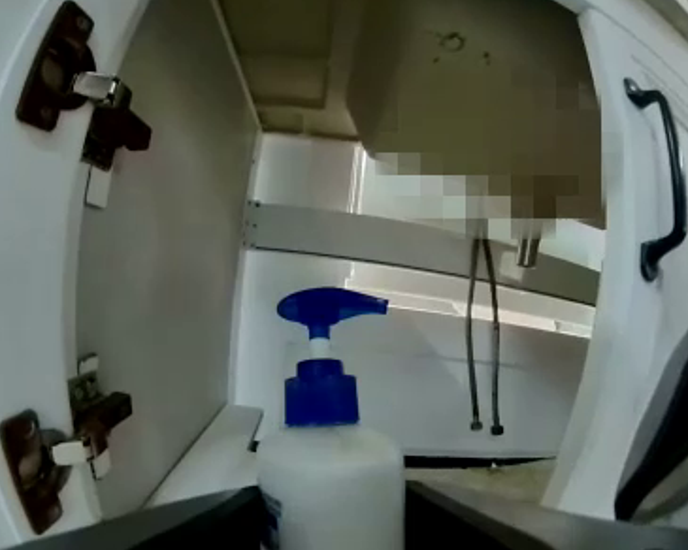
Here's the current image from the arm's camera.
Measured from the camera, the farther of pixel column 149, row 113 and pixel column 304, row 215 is pixel column 304, row 215.
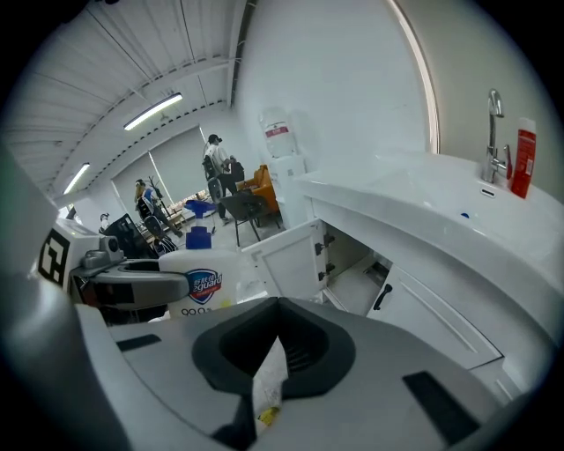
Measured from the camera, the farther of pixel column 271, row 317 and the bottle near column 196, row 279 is the bottle near column 196, row 279.
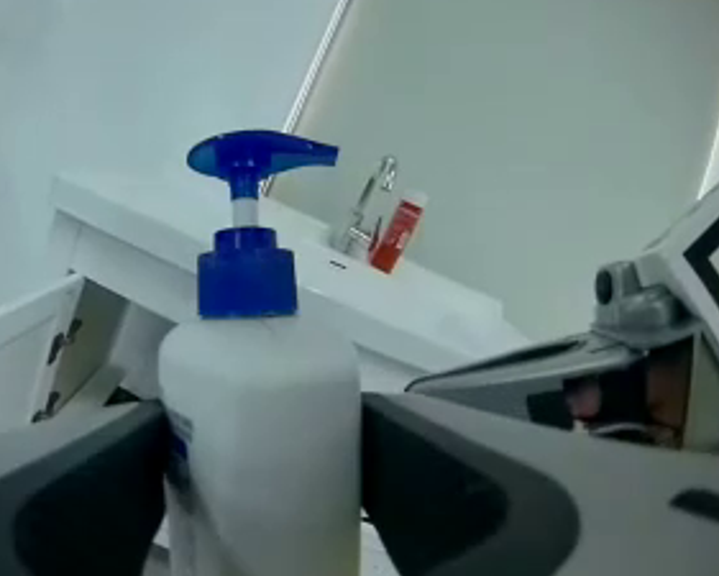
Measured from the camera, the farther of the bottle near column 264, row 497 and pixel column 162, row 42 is pixel column 162, row 42.
